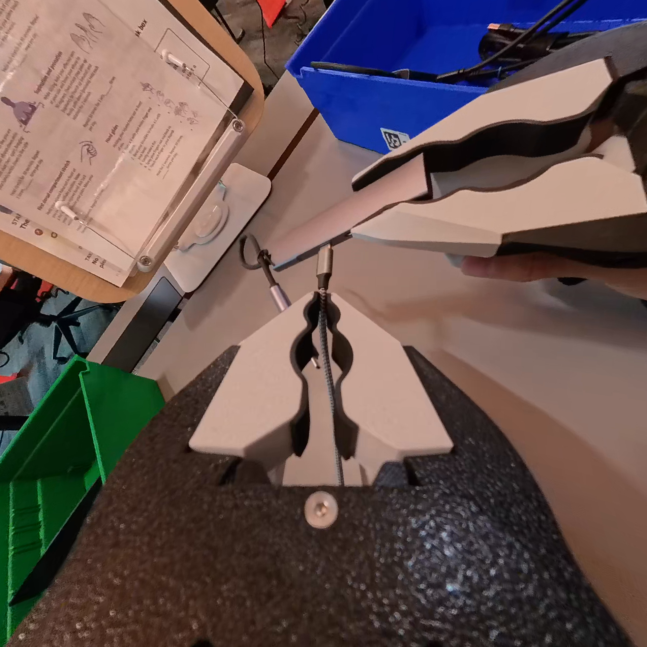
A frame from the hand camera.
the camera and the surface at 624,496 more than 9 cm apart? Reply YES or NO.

YES

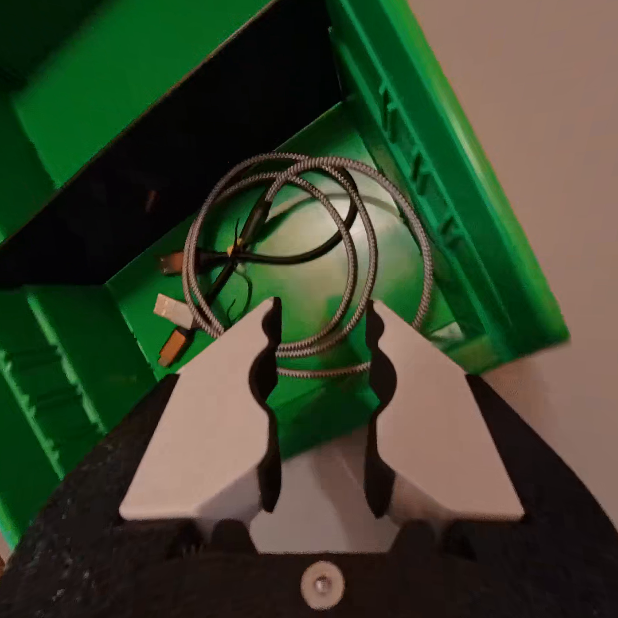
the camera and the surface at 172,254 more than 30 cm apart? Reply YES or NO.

NO

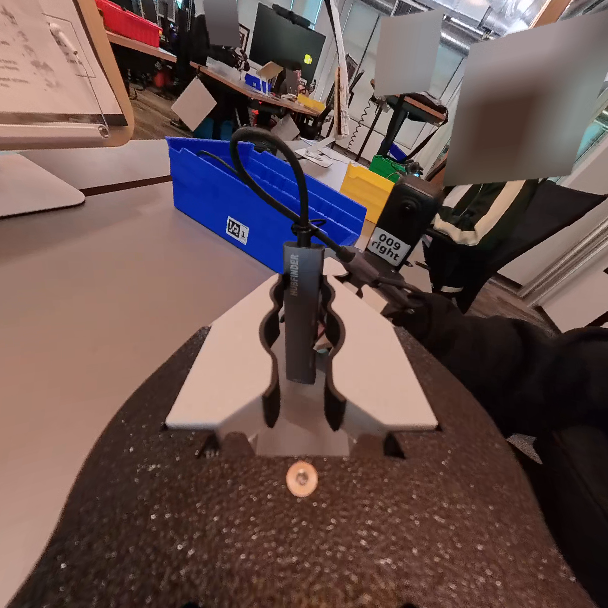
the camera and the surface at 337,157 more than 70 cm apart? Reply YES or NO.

YES

